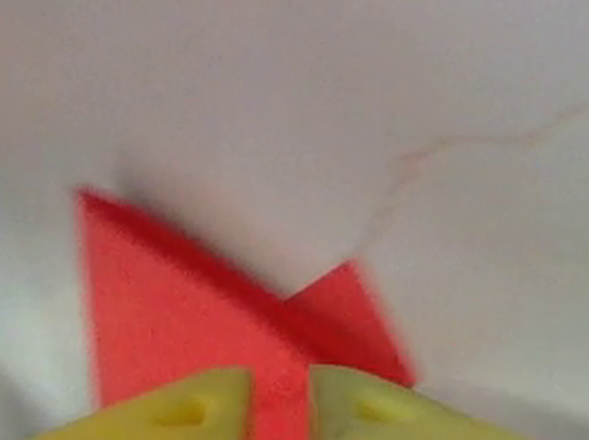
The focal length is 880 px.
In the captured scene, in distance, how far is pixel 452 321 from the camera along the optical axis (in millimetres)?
118

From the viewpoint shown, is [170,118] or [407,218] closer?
[407,218]

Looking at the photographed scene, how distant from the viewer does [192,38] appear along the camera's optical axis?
0.471 feet

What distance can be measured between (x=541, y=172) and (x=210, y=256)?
0.072 m

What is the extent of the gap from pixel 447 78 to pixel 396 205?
21mm

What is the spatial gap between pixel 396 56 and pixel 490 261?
0.092 feet

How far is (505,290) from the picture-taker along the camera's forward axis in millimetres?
110

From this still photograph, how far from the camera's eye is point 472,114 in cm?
10.5

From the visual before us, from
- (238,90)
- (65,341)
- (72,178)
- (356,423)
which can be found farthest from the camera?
(65,341)

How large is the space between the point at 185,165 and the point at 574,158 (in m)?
0.078

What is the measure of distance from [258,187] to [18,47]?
0.087m

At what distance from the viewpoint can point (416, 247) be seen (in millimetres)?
119

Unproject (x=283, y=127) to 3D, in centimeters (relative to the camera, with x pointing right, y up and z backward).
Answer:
(-0.2, 1.4, -13.3)

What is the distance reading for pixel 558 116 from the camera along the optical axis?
0.316 ft

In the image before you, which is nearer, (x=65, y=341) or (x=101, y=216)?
(x=101, y=216)

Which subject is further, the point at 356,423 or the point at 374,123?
the point at 374,123

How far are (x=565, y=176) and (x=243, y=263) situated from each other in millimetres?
67

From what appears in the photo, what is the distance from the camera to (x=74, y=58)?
0.580 ft

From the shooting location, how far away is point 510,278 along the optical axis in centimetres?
10.9

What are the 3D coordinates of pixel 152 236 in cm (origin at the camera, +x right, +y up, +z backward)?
(-2.6, -0.3, -16.4)

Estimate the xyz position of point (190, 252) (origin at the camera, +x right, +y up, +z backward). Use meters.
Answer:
(-0.019, -0.006, -0.159)

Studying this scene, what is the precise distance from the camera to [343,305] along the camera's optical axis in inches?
5.29

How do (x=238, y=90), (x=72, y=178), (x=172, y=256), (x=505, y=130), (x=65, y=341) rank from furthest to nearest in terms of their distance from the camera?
(x=65, y=341), (x=72, y=178), (x=172, y=256), (x=238, y=90), (x=505, y=130)
